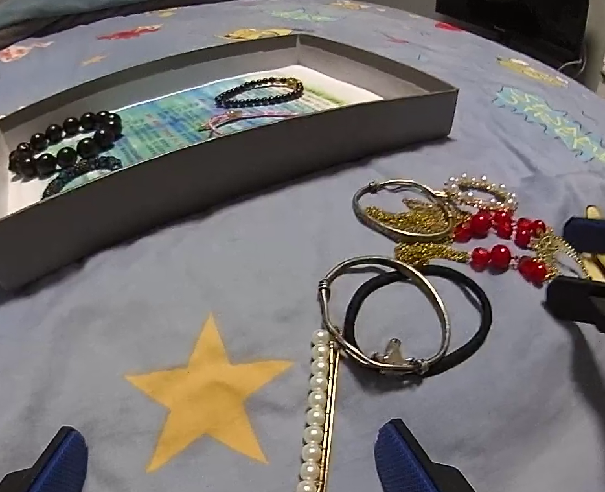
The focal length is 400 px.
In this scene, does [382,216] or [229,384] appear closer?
[229,384]

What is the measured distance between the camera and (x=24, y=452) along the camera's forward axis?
85 mm

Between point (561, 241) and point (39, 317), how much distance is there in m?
0.23

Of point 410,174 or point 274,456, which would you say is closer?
point 274,456

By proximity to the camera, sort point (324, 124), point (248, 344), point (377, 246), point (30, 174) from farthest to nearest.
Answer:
point (30, 174)
point (324, 124)
point (377, 246)
point (248, 344)

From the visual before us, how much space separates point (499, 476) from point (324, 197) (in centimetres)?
14.1

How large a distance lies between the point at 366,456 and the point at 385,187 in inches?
5.37

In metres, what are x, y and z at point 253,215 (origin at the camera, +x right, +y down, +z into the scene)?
(-0.022, -0.014, 0.179)

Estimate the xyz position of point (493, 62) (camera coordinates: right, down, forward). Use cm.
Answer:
(31.9, -30.9, 55.2)

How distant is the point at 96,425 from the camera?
9.8 cm

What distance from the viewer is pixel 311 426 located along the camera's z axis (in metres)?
0.11

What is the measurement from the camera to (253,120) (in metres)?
0.27

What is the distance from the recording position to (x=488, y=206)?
185 mm

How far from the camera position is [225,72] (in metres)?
0.34

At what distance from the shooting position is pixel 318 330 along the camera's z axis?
131mm

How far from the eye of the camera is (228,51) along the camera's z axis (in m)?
0.33

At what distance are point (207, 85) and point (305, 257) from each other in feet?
0.80

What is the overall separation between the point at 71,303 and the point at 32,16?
1.12 meters

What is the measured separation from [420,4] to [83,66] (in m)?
1.77

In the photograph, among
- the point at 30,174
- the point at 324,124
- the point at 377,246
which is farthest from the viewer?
the point at 30,174

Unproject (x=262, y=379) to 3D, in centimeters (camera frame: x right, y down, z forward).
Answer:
(-1.2, 4.1, 11.8)

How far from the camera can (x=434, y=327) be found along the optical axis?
135 millimetres

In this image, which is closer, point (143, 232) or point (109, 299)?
point (109, 299)
